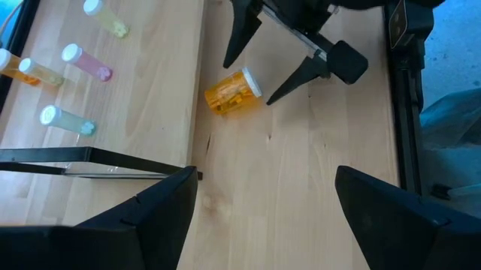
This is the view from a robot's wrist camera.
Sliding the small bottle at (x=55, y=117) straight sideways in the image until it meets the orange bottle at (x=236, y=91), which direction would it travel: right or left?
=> Right.
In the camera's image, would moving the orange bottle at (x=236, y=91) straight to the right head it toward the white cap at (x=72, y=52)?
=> No.
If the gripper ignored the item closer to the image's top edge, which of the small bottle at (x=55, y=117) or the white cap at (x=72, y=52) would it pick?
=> The small bottle.
